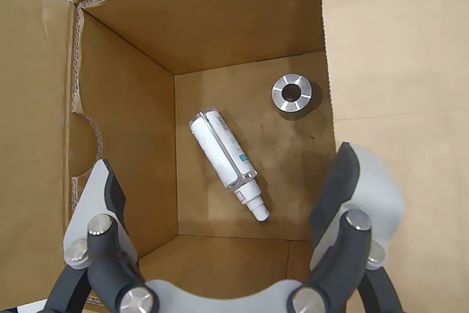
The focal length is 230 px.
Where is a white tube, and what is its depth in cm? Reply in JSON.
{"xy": [224, 156], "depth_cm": 26.1}
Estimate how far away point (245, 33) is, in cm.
24.3
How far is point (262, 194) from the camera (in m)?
0.280
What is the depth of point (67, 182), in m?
0.197
